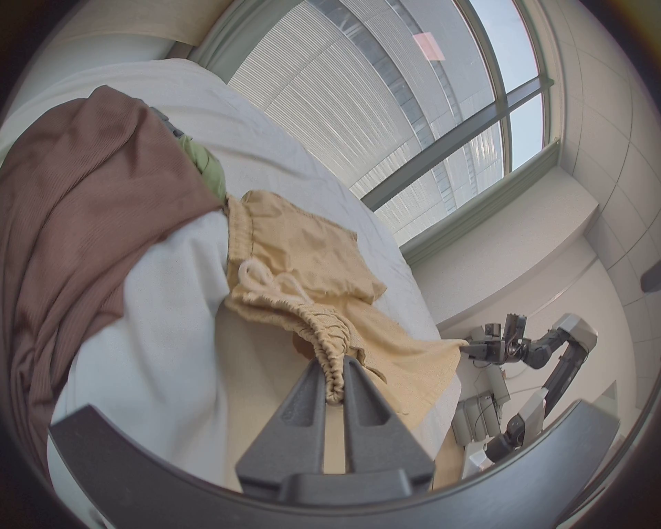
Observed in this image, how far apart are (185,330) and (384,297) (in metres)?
0.521

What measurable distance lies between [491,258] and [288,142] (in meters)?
2.209

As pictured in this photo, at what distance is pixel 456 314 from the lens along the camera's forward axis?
169.1cm

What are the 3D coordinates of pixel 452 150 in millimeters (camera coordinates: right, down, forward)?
(985, -915, 1084)

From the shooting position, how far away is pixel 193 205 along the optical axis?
148 millimetres

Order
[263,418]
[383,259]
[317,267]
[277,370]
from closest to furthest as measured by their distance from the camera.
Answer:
[263,418], [277,370], [317,267], [383,259]

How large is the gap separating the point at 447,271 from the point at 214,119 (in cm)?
227.4

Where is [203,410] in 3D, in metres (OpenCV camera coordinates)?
(-0.094, 0.109, 0.092)

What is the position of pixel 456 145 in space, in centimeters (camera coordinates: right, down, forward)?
(100.8, -94.8, 104.6)

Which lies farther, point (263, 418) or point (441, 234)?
point (441, 234)

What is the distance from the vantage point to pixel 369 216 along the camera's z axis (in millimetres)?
1175

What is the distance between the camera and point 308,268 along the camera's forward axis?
0.903 feet

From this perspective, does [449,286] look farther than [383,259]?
Yes

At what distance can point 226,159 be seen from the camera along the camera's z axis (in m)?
0.287

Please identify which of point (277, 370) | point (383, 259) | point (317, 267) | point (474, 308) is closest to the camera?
point (277, 370)

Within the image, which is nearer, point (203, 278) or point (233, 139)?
point (203, 278)

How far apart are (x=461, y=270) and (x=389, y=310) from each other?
1792 millimetres

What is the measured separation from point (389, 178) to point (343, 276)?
1.341 metres

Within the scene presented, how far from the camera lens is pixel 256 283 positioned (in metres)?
0.151

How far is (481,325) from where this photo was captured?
1725 mm

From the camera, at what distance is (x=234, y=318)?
0.164 m

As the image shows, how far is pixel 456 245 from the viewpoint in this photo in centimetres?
180.0

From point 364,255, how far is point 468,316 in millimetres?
2221
